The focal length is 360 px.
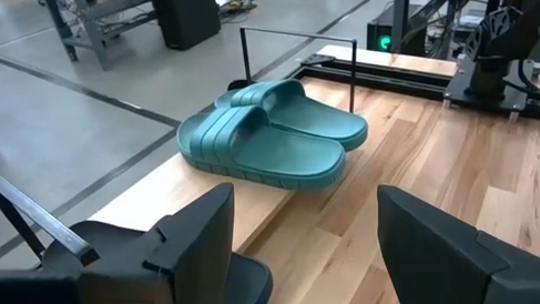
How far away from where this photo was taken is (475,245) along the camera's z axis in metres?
0.068

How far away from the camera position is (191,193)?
0.498m

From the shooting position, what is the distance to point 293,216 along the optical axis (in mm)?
498

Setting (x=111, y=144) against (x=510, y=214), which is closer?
(x=510, y=214)

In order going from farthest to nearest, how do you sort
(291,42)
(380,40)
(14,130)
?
(291,42)
(14,130)
(380,40)

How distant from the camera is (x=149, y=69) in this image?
336.4 centimetres

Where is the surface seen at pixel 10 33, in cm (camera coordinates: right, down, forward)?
(-337.3, -153.7, 465.4)

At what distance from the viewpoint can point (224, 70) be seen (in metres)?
3.136

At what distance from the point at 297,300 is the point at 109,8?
3.610m

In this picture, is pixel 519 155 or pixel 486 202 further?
pixel 519 155

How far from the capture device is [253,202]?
18.29 inches

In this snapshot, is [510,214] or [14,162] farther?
[14,162]

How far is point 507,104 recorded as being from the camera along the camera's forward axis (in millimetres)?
608

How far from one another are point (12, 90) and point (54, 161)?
1588 mm

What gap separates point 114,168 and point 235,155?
1899mm

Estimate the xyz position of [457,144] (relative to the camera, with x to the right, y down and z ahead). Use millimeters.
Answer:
(304, -12, 574)

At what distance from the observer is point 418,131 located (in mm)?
618

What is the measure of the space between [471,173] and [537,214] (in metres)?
0.097

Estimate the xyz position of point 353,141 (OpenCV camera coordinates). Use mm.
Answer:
(116, -15, 497)

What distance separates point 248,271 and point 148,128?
7.622ft

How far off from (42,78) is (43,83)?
15.6 cm

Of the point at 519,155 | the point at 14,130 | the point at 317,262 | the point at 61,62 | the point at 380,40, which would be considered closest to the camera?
the point at 317,262

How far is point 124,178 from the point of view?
2.090 m
